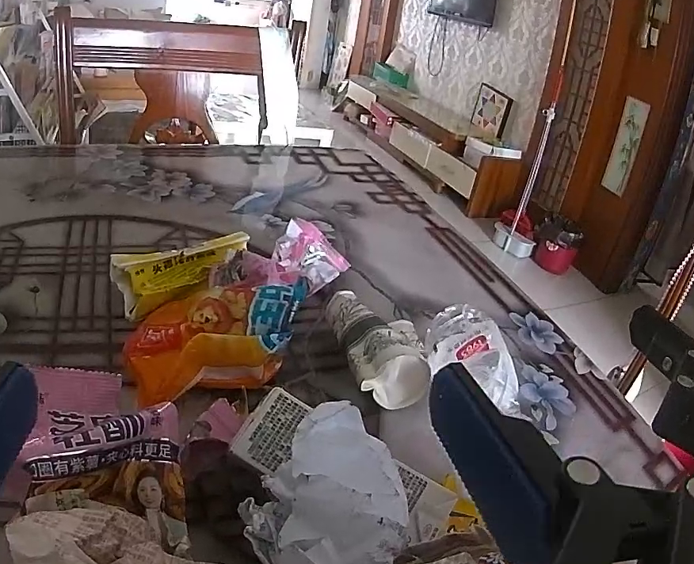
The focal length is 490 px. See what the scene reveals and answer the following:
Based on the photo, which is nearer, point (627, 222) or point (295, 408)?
point (295, 408)

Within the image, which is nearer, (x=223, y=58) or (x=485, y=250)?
(x=223, y=58)

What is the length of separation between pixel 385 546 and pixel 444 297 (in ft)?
1.15

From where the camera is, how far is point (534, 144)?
2.54m

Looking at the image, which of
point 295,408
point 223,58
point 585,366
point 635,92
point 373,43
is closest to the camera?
point 295,408

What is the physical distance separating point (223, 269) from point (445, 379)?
10.55 inches

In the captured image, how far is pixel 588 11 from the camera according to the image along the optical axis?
2062 millimetres

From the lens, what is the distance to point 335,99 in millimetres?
4272

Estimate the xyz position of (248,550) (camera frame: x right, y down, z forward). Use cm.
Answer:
(-4.4, 14.4, 22.8)

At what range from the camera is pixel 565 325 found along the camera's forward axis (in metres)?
1.98

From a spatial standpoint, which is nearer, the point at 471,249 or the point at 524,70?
the point at 471,249

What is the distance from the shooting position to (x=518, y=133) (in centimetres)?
276.3

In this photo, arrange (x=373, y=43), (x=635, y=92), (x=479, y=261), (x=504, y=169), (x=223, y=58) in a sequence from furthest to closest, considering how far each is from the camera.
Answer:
(x=373, y=43) → (x=504, y=169) → (x=635, y=92) → (x=223, y=58) → (x=479, y=261)

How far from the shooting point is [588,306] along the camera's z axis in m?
2.15

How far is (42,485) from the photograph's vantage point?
0.15 meters

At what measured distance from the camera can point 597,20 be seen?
6.647 feet

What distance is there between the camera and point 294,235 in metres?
0.43

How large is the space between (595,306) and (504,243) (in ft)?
1.93

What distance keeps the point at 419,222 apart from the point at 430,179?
8.342ft

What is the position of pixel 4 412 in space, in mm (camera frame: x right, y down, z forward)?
(-64, 27, 75)

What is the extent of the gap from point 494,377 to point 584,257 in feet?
7.96

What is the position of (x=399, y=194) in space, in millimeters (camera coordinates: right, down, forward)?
(79, -124, 700)

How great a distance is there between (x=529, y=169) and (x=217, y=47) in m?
2.26
